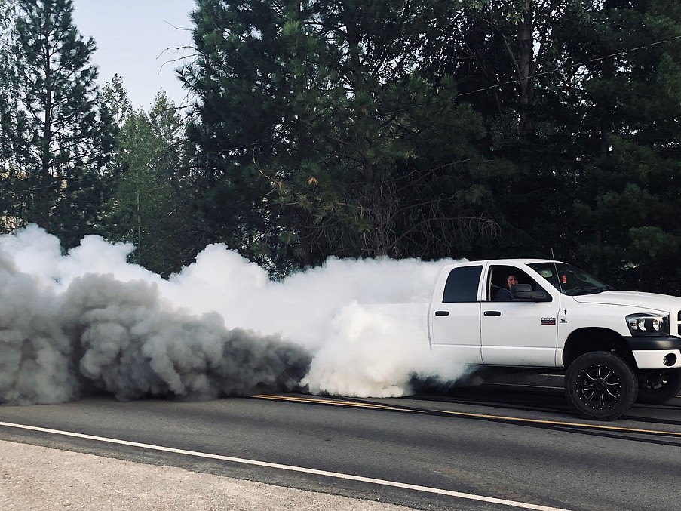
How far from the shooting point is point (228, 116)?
23706mm

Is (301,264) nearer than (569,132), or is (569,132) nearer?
(569,132)

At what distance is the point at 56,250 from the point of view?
14491 millimetres

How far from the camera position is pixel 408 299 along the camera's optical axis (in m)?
11.2

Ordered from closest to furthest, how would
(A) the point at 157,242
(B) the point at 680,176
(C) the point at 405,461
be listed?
(C) the point at 405,461 < (B) the point at 680,176 < (A) the point at 157,242

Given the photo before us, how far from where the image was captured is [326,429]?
8797 mm

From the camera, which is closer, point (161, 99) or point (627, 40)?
point (627, 40)

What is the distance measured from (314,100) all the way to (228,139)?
759 centimetres

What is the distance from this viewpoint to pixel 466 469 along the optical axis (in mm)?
6804

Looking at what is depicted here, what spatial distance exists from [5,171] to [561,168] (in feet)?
92.4

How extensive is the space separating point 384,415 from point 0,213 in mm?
31448

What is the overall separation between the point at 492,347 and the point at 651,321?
7.05 ft

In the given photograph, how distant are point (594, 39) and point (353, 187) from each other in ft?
27.4

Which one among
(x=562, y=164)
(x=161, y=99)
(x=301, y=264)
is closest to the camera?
(x=562, y=164)

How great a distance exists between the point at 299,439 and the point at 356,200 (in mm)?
12926

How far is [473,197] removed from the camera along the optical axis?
64.8 ft

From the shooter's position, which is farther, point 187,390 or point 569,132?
point 569,132

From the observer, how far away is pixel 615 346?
929 centimetres

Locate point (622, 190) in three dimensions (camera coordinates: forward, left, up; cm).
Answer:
(1772, -731, 168)

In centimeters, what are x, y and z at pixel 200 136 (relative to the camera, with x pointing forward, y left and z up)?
(2681, 530, 452)

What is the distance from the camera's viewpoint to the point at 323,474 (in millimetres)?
6735

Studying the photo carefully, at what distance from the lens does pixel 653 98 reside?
647 inches

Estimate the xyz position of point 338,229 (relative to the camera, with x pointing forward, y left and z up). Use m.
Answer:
(21.51, 0.04, 0.81)
